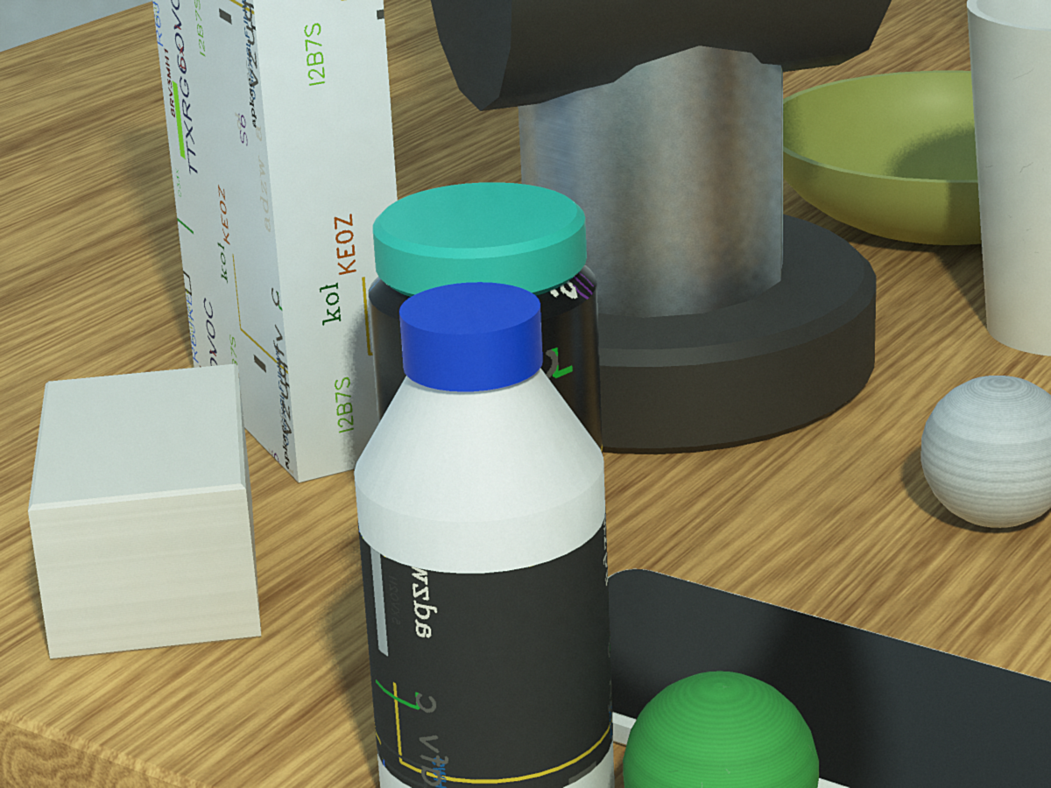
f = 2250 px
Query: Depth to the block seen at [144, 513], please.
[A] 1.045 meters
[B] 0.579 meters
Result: [B] 0.579 meters
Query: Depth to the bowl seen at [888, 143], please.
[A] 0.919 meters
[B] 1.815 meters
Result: [A] 0.919 meters
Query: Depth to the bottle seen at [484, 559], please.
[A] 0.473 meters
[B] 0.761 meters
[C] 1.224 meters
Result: [A] 0.473 meters
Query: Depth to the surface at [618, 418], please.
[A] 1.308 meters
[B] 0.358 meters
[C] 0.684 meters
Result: [C] 0.684 meters
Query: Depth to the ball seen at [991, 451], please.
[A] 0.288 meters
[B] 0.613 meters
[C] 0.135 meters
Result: [B] 0.613 meters
